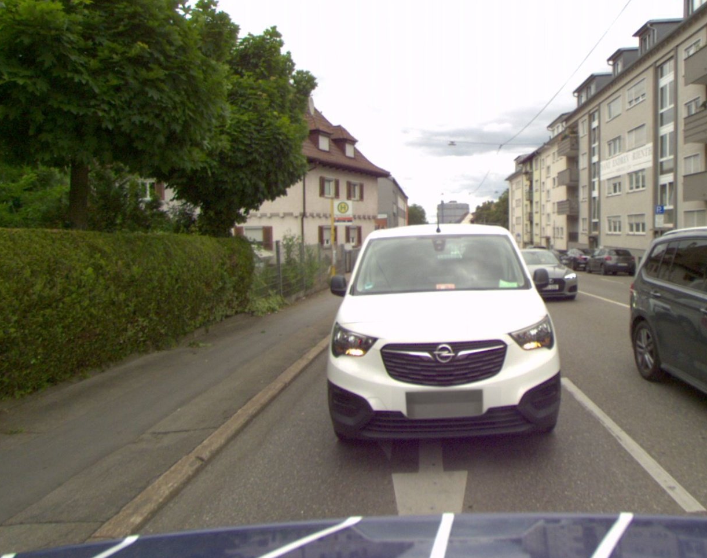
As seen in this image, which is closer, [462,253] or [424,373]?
[424,373]

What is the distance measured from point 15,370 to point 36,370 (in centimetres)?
23

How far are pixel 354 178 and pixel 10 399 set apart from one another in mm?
30317

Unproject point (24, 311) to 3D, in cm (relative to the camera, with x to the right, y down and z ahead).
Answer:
(-281, 26, 531)

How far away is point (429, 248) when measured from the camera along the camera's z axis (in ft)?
16.7

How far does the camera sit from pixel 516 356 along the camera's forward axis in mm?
3484

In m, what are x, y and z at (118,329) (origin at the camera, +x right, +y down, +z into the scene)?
(-2.61, 0.56, 6.75)

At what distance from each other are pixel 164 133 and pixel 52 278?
1.88 metres

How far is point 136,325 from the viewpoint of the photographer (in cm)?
717

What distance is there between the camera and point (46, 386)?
229 inches

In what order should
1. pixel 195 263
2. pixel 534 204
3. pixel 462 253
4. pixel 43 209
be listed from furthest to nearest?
1. pixel 534 204
2. pixel 43 209
3. pixel 195 263
4. pixel 462 253

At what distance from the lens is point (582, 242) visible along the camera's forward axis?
42.7 meters

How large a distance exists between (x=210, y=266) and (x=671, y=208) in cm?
2611

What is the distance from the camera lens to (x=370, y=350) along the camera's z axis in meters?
3.71

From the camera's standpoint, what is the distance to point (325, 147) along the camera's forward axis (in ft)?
105

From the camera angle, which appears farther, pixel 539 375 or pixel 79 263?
pixel 79 263

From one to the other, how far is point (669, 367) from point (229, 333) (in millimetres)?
7777

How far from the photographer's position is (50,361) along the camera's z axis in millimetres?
5747

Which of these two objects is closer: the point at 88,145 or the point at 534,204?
the point at 88,145

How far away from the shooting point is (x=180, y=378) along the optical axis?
701cm

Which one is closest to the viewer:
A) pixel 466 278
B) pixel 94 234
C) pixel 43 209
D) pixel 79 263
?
pixel 466 278

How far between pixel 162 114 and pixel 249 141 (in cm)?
361

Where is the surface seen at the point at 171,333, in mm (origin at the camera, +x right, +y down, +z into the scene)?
(-2443, 733, 8070)
